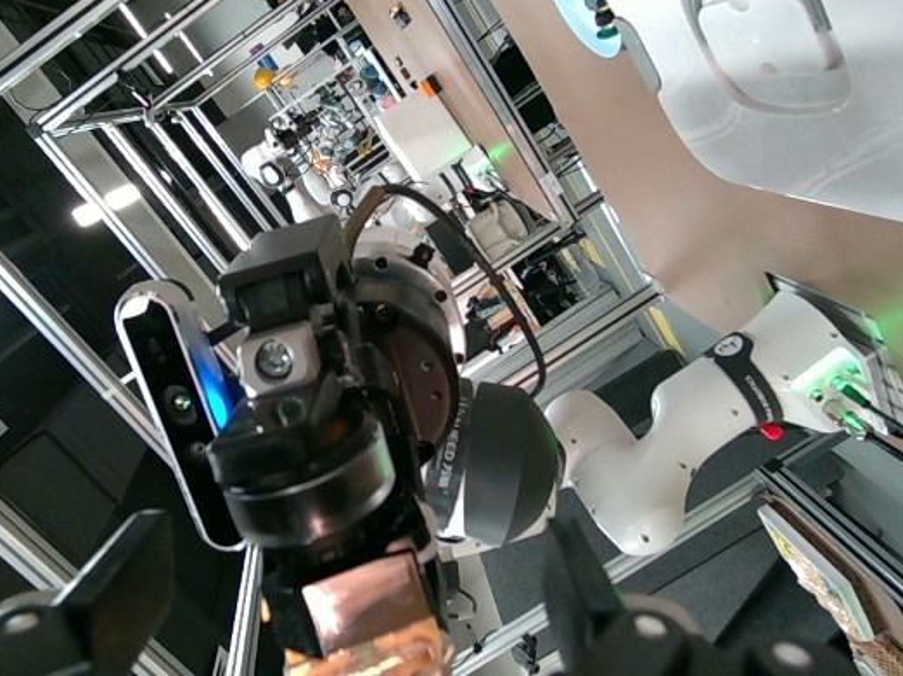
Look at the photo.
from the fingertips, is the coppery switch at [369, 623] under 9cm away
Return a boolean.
False
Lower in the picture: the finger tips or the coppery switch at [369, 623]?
The coppery switch at [369, 623]
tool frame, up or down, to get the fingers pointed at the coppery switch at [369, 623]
Down
